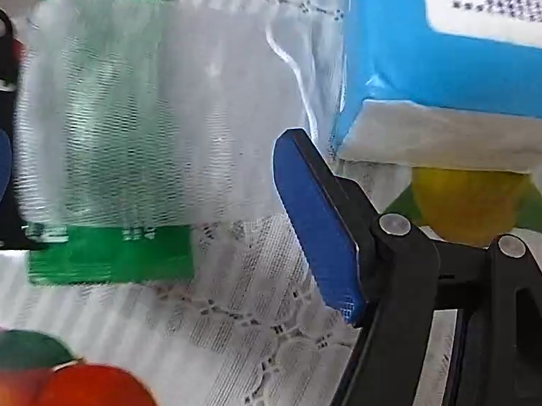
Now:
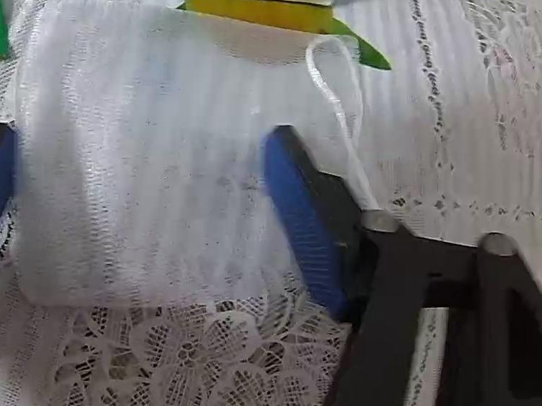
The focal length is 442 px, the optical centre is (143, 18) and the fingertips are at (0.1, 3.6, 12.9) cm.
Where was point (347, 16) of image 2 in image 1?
[540, 181]
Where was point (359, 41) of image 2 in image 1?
out of view
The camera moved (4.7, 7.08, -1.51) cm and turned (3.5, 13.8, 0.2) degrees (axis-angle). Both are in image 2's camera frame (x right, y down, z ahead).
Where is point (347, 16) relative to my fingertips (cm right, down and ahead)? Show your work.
In image 1: (540, 181)
Lens distortion: too large to triangulate
Estimated depth ≈ 15.2 cm
Right of the camera ≈ 7.6 cm
Down from the camera ≈ -0.1 cm
Offset = (right, down, depth) − fingertips = (7.6, -0.1, 15.2) − (0.1, 3.6, 12.9) = (7.5, -3.7, 2.3) cm
If I closed now, would that point be between the fingertips? no
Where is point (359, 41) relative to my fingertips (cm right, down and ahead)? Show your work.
In image 1: out of view, so can't triangulate
Estimated depth ≈ 14.4 cm
Right of the camera ≈ 7.7 cm
Down from the camera ≈ 0.8 cm
Offset = (right, down, depth) − fingertips = (7.7, 0.8, 14.4) − (0.1, 3.6, 12.9) = (7.6, -2.8, 1.5) cm
If I closed now, would that point be between the fingertips? no
